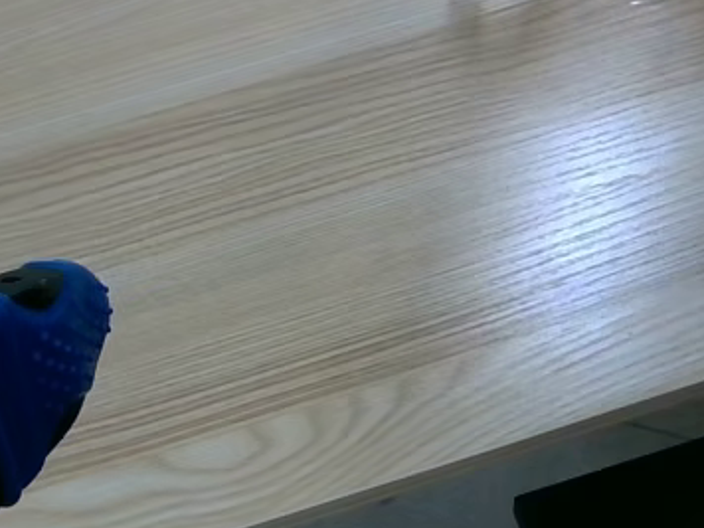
### Depth of the table at x=208, y=171 from the viewer (centimeters)?
34.7

### Along the viewing direction, how far away is the spot at pixel x=645, y=178 (centimeters)?
30.9

### What's the distance to the spot at pixel x=345, y=232 from the camera position (centimeters)?
31.8

### Along the viewing direction, how far away is the spot at pixel x=293, y=489 (centimeters)?
26.6

